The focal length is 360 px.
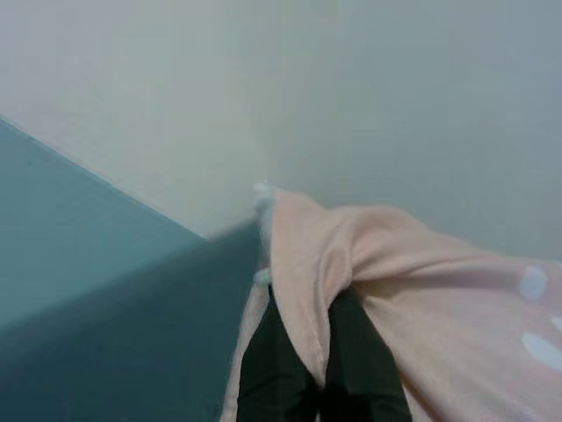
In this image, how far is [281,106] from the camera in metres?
0.869

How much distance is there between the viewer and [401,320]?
0.103 metres

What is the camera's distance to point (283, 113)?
34.28 inches

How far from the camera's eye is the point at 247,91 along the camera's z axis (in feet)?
2.820

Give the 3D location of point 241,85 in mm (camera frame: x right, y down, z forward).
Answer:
(-104, -304, 854)

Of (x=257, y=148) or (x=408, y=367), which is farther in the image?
(x=257, y=148)

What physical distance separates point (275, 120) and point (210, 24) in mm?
267

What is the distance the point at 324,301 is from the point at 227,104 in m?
0.824

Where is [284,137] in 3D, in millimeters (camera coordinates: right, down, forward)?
(1, -184, 877)

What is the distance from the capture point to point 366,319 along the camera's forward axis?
0.241ft

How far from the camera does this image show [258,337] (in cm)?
6.9

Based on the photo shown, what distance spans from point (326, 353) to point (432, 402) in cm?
3.8

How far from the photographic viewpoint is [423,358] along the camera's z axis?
0.310 feet

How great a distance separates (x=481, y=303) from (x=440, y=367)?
0.108 ft

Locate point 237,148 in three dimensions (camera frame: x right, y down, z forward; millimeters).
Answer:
(-111, -151, 842)

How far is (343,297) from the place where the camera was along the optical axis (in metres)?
0.077

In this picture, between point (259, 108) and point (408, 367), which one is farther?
point (259, 108)

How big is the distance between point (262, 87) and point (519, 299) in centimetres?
82.5

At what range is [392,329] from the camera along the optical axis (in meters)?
0.101
